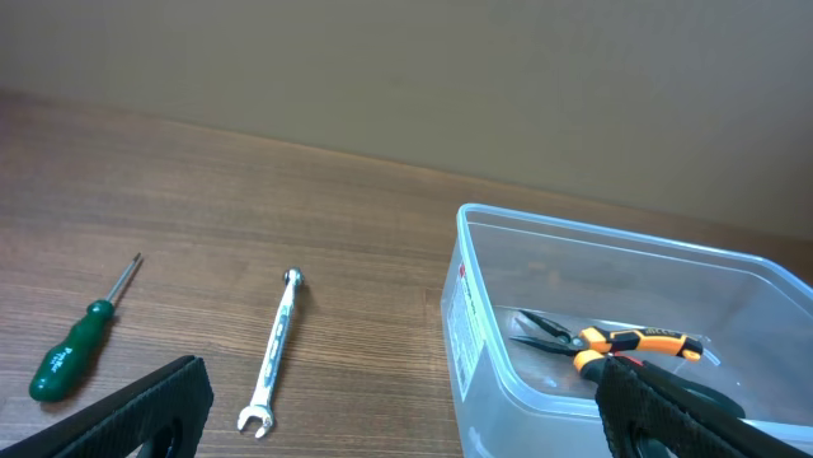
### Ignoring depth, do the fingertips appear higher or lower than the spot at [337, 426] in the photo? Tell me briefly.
In the photo, the fingertips appear higher than the spot at [337, 426].

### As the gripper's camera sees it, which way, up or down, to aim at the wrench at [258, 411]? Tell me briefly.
Direction: down.

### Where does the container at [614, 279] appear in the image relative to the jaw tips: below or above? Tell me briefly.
The container at [614, 279] appears above the jaw tips in the image.

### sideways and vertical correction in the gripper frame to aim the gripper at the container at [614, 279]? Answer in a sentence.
It's 189 mm right and 134 mm down in the gripper's frame.

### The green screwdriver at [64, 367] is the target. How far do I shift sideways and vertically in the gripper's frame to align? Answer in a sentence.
Go 200 mm left and 104 mm down.

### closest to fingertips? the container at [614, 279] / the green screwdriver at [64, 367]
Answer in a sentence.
My pick is the green screwdriver.

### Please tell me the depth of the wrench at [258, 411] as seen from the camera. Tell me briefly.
247 mm from the camera.

